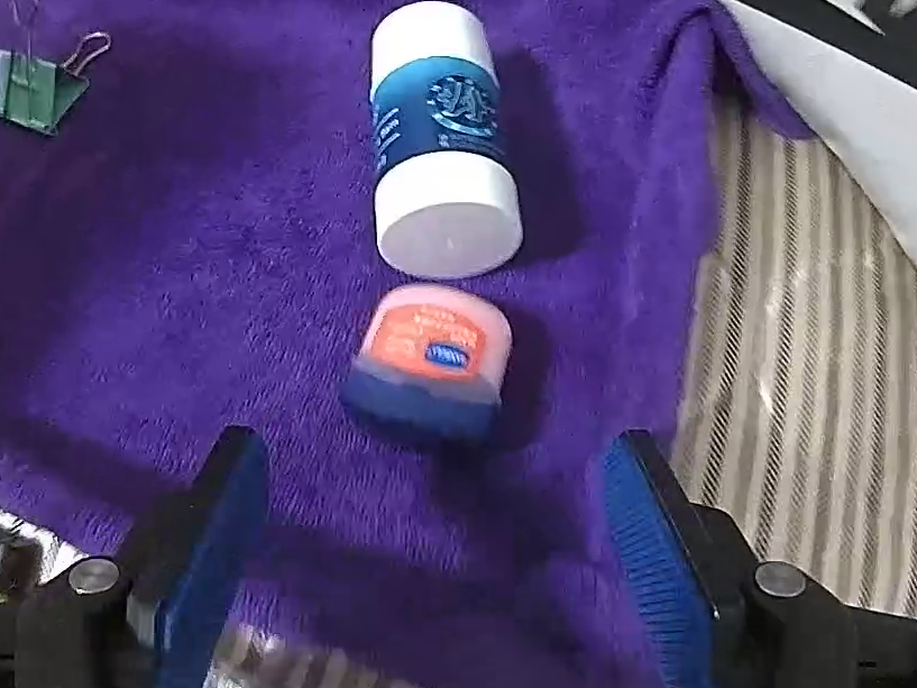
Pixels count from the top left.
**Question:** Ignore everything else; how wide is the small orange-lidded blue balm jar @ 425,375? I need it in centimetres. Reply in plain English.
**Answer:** About 3.3 cm, judging by the image.

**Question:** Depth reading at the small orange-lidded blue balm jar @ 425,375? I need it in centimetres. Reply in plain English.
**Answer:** The small orange-lidded blue balm jar @ 425,375 sits about 14.8 cm away.

